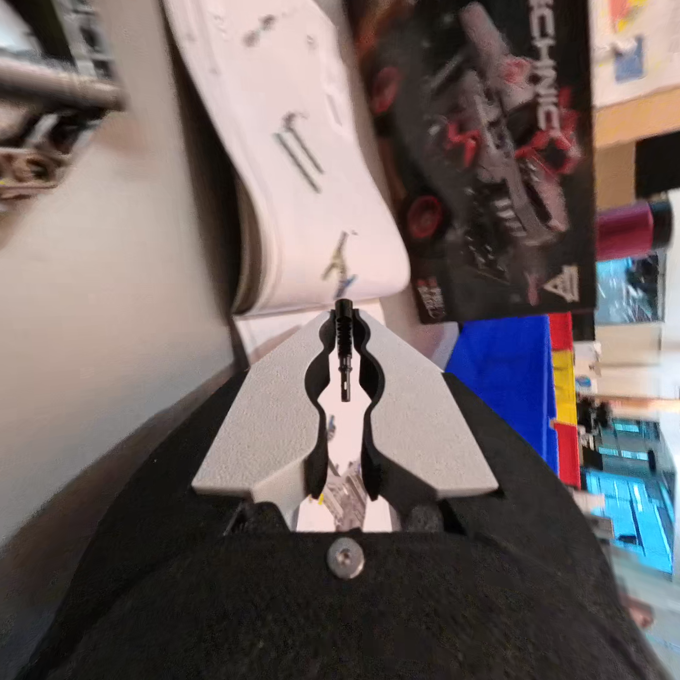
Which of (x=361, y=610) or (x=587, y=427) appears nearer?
(x=361, y=610)

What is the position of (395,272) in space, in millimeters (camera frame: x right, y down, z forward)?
(36, -43, 198)

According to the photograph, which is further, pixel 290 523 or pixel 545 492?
pixel 290 523

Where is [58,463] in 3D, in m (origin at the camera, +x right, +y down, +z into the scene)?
(-0.079, 0.035, 0.089)

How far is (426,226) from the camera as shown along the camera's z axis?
268mm

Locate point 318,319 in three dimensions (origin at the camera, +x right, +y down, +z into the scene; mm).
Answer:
(-8, -8, 121)

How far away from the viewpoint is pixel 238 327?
0.447 feet

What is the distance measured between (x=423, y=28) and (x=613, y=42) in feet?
0.62

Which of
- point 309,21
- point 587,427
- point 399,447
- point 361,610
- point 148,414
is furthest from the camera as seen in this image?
point 587,427

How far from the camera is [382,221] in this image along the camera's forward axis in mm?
198

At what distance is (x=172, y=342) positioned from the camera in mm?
116

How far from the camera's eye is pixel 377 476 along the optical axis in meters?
0.07

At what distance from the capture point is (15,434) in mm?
83

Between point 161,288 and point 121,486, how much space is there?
67 millimetres

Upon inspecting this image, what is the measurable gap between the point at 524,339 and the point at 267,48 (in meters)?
0.34

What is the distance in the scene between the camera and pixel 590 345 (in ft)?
6.24

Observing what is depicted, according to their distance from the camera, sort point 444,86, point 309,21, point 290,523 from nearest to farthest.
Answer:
point 290,523, point 309,21, point 444,86

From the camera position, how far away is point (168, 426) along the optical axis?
114 millimetres

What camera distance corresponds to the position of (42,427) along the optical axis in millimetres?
87

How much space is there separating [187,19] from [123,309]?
0.401ft

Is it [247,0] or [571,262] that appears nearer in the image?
[247,0]

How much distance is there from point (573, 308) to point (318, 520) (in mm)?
241
